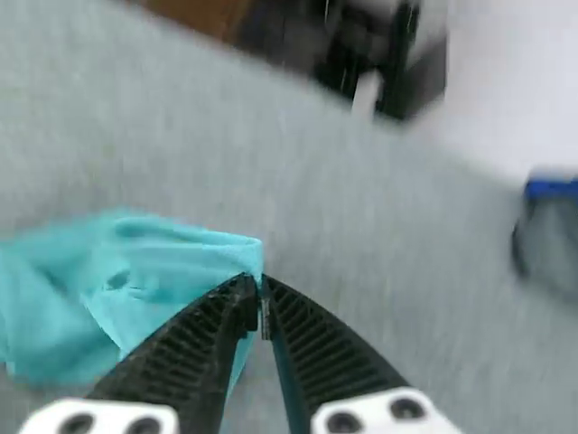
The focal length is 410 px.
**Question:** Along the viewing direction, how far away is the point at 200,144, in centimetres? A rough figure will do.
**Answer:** 39

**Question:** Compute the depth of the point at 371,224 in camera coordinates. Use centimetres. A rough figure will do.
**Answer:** 41

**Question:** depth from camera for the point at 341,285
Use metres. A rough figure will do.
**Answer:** 0.38

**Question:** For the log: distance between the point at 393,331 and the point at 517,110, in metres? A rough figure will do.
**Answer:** 0.59

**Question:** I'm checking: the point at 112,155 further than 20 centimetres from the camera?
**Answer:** Yes.

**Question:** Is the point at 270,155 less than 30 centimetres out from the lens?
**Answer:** No.

